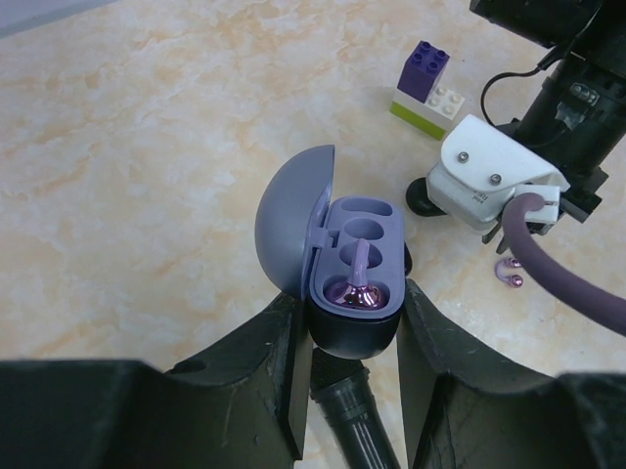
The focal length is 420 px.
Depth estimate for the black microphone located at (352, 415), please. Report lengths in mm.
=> 312 millimeters
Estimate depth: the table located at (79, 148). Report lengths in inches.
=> 16.8 inches
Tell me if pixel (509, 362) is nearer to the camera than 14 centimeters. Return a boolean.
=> true
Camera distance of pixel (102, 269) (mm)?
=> 387 millimeters
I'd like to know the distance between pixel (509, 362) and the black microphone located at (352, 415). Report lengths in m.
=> 0.261 meters
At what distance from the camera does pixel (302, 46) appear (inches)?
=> 18.7 inches
